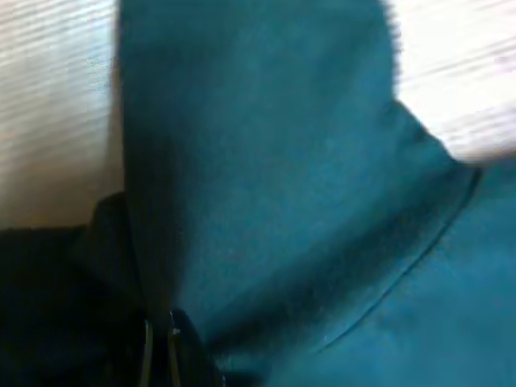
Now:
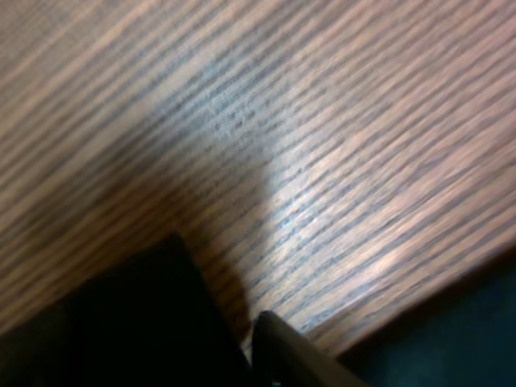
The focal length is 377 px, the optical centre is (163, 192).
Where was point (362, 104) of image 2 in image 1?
out of view
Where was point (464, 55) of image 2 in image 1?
out of view
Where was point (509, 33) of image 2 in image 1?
out of view
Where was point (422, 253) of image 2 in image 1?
out of view
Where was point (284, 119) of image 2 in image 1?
out of view
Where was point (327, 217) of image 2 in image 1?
out of view
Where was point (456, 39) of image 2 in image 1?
out of view
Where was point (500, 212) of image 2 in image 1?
out of view
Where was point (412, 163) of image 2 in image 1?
out of view
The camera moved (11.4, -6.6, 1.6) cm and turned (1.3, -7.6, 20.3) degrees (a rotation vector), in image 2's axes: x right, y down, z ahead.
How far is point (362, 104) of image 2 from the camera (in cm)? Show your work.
Match in image 1: out of view, so can't triangulate
Depth by eye ≈ 10.5 cm
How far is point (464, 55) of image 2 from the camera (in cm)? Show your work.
Match in image 1: out of view, so can't triangulate
Depth by eye ≈ 10.2 cm
